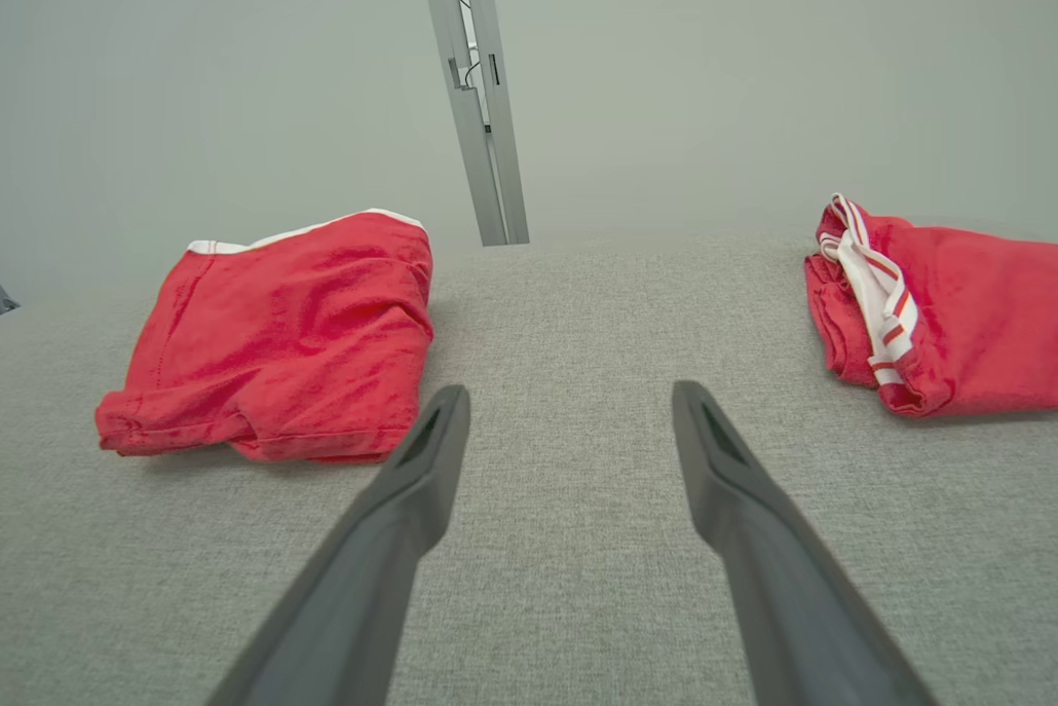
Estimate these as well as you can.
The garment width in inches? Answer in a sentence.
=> The true width of the garment is 6.5 in.
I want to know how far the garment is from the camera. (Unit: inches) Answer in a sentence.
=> From the viewpoint of this photo, the garment is 10.9 in away.
